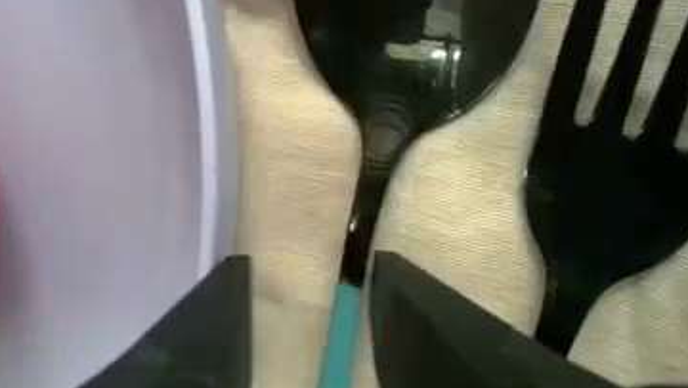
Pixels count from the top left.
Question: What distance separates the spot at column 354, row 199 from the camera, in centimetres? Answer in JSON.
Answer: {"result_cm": 11.6}

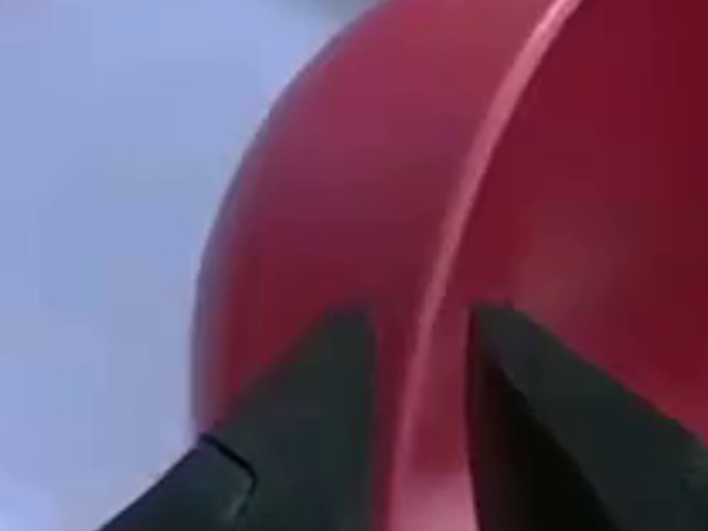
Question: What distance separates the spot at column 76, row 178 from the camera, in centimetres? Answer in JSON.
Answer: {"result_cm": 31.8}

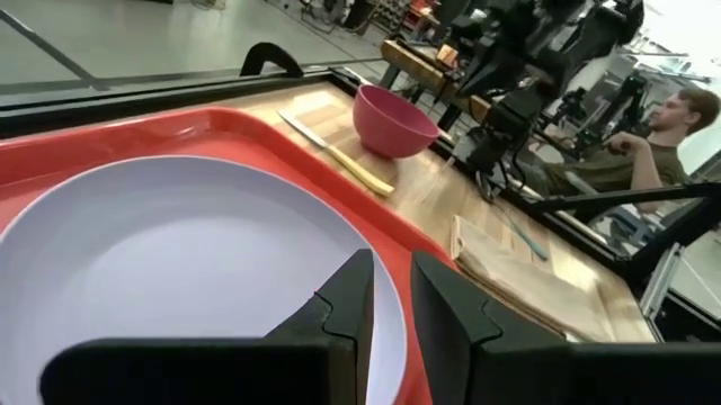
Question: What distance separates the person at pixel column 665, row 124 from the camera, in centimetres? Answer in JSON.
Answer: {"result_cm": 197.0}

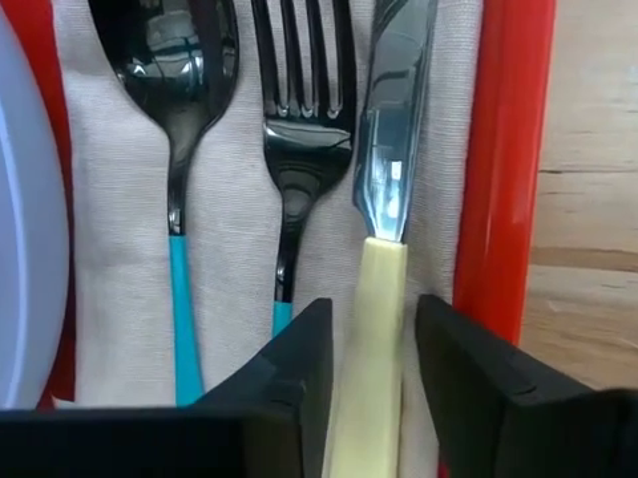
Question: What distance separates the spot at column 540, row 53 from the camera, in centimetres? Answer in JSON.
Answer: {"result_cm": 8.1}

